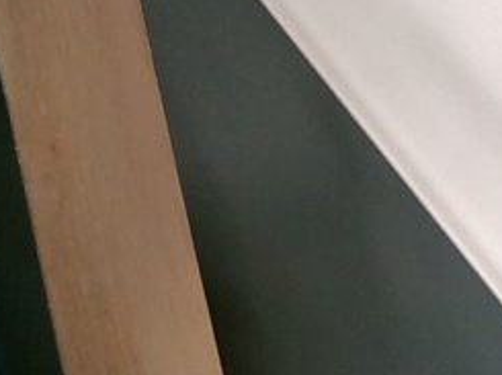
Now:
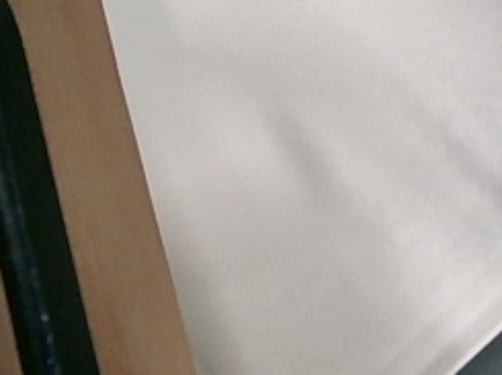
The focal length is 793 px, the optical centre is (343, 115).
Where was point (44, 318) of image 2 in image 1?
moved
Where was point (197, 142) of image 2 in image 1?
out of view
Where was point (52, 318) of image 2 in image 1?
moved
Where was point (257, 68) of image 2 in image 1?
out of view
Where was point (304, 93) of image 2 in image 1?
out of view
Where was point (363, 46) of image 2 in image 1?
out of view
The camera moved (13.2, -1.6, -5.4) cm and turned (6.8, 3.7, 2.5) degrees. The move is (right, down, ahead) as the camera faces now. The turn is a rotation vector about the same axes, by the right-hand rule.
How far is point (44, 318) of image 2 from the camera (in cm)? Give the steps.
In image 1: it moved, so can't triangulate
Estimated depth ≈ 12.6 cm
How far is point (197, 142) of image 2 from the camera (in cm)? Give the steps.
In image 1: out of view, so can't triangulate
Estimated depth ≈ 41.3 cm
